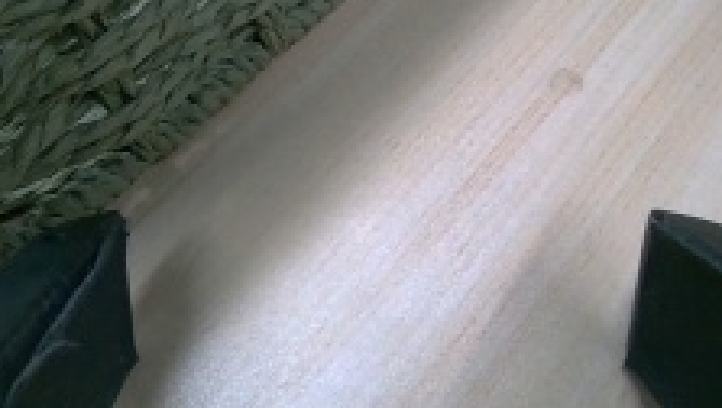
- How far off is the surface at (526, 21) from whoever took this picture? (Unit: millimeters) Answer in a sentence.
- The surface at (526, 21) sits 141 mm from the camera.
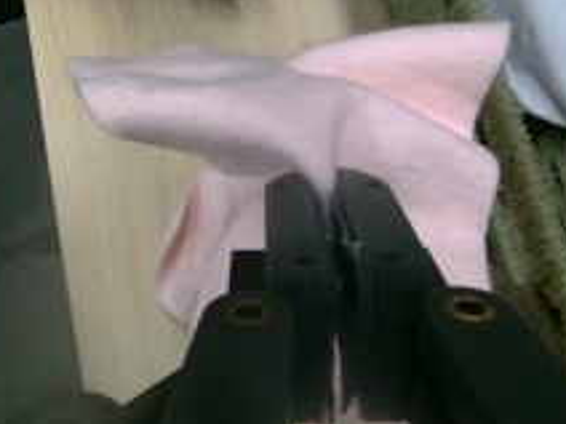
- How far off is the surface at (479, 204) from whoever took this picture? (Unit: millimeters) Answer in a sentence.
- The surface at (479, 204) sits 136 mm from the camera.
